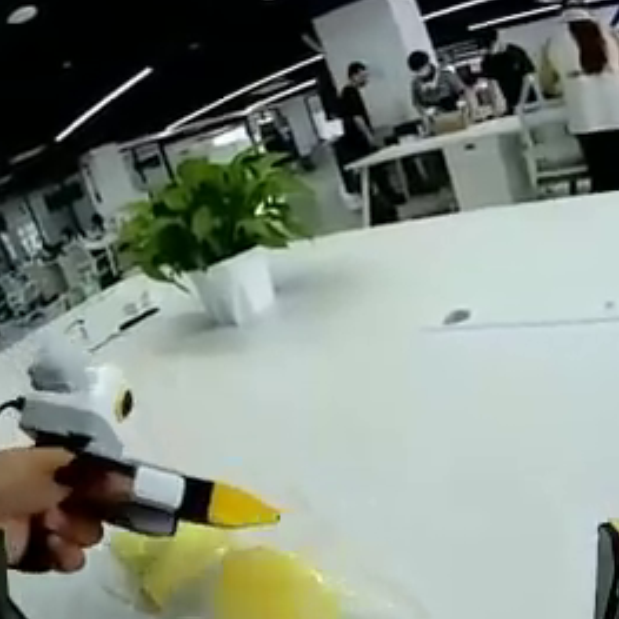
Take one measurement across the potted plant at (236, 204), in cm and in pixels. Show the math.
True size ≈ 27.4 cm
Opposite edges: (188, 278), (269, 156)
Apparent size = sqrt((269 - 188)^2 + (278 - 156)^2) = 146 px
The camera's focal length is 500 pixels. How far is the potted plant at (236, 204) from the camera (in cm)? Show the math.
Distance from the camera = focal length * true size / apparent size = 500 * 27.4 / 146 = 93.8 cm
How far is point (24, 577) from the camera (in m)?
0.413
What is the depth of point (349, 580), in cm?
32.2
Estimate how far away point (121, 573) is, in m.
0.394
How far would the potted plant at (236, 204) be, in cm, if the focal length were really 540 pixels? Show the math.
Distance from the camera = focal length * true size / apparent size = 540 * 27.4 / 146 = 101.3 cm
